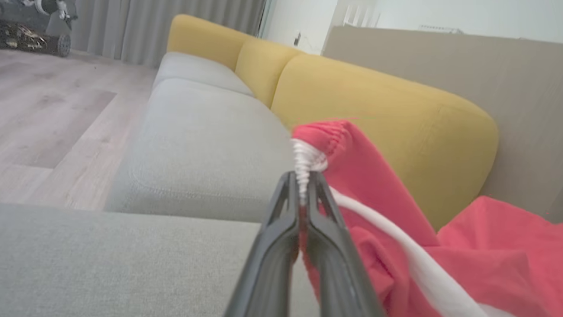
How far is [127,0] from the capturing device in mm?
3029

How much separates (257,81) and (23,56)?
75.18 inches

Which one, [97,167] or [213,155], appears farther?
[97,167]

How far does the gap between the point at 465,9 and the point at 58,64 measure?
9.316ft

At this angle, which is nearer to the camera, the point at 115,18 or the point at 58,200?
the point at 58,200

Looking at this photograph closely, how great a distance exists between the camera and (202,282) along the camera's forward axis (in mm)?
331

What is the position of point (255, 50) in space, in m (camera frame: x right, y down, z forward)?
(-0.192, -0.810, 2.171)

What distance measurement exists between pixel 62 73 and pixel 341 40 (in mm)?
2011

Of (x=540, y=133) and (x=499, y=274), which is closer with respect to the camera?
(x=499, y=274)

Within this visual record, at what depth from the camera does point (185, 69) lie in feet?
6.01

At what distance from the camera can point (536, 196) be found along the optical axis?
2.203 ft

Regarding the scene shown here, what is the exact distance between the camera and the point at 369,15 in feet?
6.03

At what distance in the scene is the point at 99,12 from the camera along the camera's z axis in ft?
9.83

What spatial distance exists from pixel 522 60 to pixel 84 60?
3.27 metres

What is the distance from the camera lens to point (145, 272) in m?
0.33

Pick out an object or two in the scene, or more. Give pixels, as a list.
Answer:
- white-edged hem [303, 161]

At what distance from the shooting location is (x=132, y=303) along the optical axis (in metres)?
0.29

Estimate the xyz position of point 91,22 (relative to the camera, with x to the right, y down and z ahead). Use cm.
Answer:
(-194.6, -139.9, 301.2)
